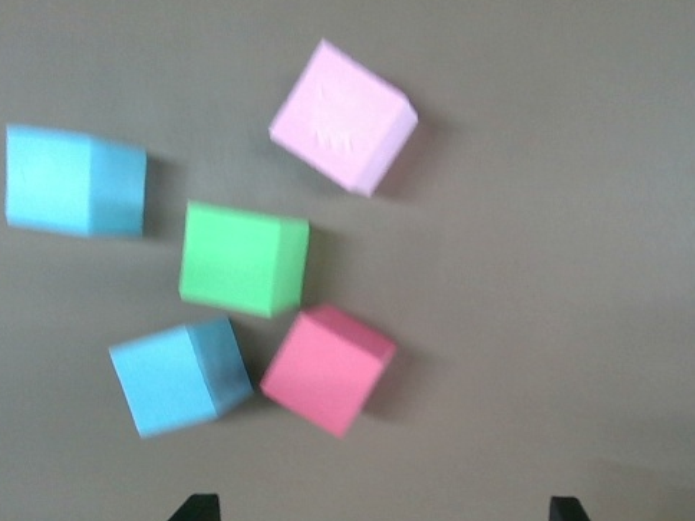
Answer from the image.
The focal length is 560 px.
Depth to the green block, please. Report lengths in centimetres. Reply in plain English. Somewhere near 34.9cm.
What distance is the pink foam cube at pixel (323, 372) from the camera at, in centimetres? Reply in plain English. Depth: 35.5cm.
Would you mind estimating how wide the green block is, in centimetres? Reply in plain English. Something like 8.0cm.
